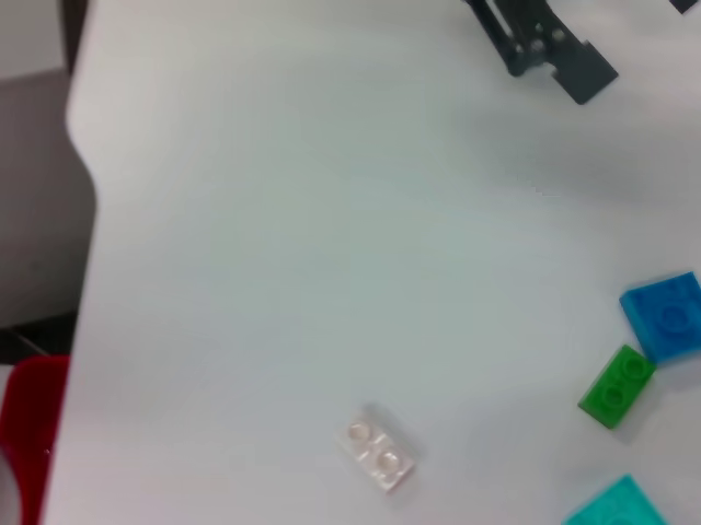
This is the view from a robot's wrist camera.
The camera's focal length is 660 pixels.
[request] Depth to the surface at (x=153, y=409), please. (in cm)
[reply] ~28.2cm
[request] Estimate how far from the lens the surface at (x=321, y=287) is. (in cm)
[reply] ~30.3cm
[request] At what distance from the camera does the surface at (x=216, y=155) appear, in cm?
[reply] ~33.4cm
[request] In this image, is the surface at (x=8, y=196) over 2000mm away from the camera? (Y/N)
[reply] N
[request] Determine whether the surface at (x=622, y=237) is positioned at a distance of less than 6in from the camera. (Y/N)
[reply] N
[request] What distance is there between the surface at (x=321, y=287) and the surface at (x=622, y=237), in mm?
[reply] ~140mm
